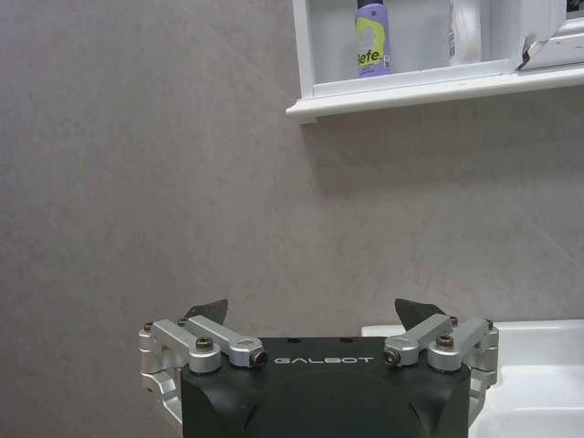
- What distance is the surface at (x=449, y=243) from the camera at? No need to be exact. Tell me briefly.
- 600 millimetres from the camera.
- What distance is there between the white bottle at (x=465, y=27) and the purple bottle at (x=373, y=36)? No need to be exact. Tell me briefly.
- Roughly 118 millimetres.
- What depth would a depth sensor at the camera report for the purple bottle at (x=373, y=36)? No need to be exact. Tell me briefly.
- Roughly 476 millimetres.
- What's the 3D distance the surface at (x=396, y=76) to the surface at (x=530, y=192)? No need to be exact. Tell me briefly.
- It's about 297 millimetres.
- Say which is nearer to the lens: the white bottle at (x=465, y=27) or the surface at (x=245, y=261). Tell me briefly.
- Going with the white bottle at (x=465, y=27).
